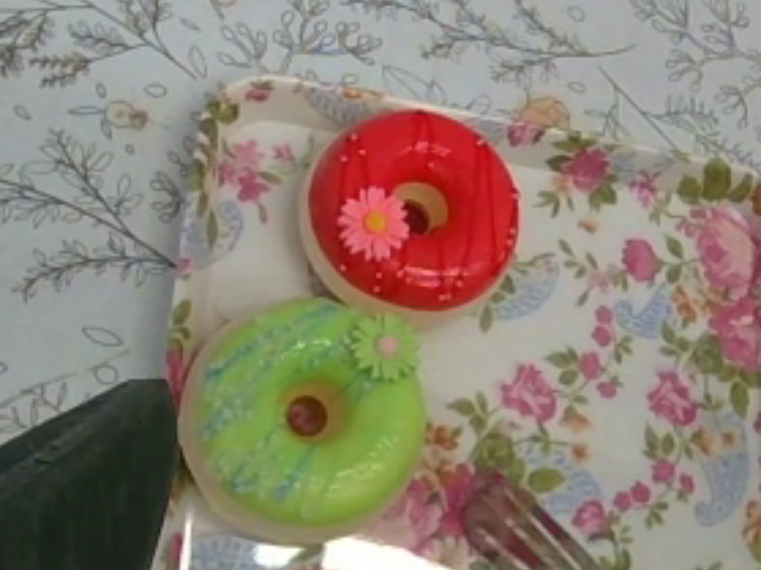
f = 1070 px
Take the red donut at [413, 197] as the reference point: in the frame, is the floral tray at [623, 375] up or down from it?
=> down
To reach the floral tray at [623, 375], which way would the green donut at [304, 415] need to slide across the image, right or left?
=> right
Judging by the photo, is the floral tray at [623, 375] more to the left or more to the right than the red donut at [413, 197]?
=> right
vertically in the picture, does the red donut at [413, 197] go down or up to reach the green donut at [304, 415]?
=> down
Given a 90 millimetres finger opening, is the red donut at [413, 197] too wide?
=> no
